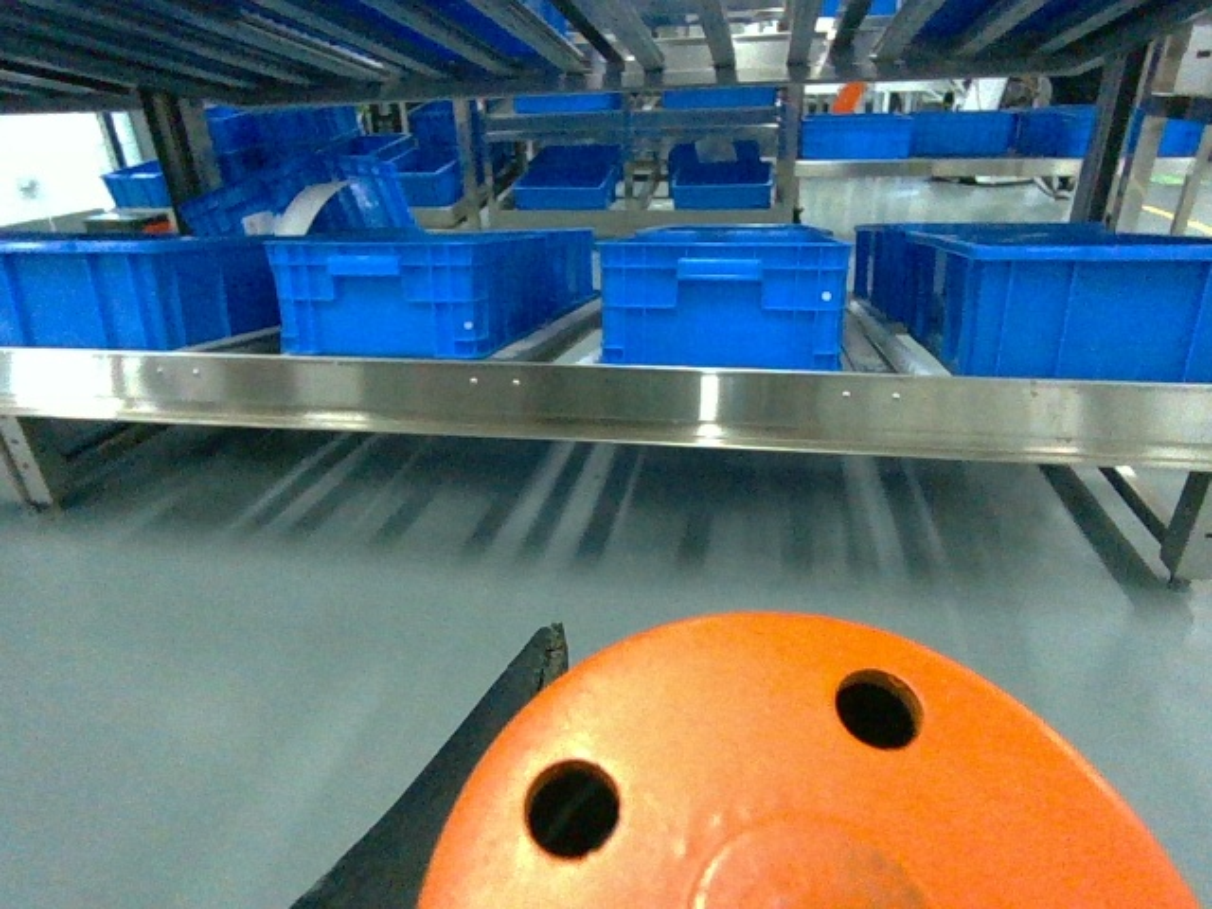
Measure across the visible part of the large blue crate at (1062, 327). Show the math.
True size ≈ 15.9 cm
Endpoints: (1062, 243), (1062, 377)
Size in the image = 377 − 243 = 134 px
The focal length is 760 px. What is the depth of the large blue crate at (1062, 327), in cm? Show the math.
Depth = focal length × true size / size in the image = 760 × 15.9 / 134 = 90.2 cm
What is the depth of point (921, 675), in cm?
8.0
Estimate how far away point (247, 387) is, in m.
1.069
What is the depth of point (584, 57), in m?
1.619
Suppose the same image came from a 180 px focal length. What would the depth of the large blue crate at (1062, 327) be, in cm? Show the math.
Depth = focal length × true size / size in the image = 180 × 15.9 / 134 = 21.4 cm
